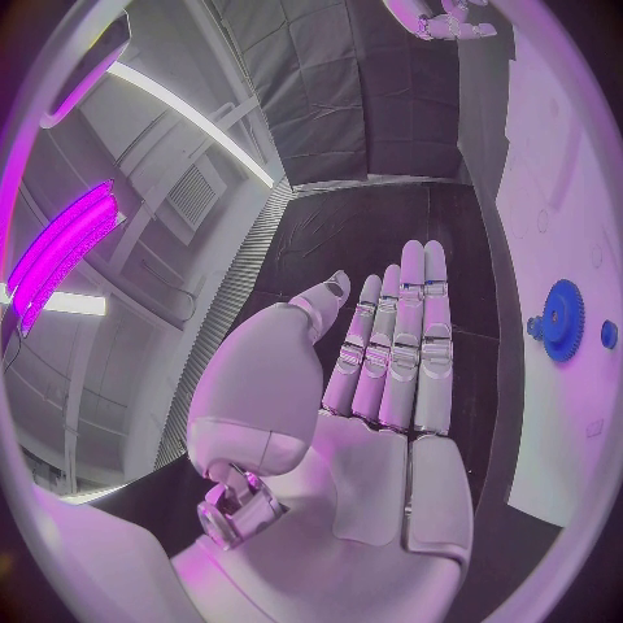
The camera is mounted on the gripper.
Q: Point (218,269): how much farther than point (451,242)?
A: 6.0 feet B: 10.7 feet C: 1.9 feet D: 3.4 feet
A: D
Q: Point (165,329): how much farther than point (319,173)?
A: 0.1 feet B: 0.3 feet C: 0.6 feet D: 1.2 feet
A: C
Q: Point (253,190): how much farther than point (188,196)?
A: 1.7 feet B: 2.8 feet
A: A
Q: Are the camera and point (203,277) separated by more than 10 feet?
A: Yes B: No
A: B
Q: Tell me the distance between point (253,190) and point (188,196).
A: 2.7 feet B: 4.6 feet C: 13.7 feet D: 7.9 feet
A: A
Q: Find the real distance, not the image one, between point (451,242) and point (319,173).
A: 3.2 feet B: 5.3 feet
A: A
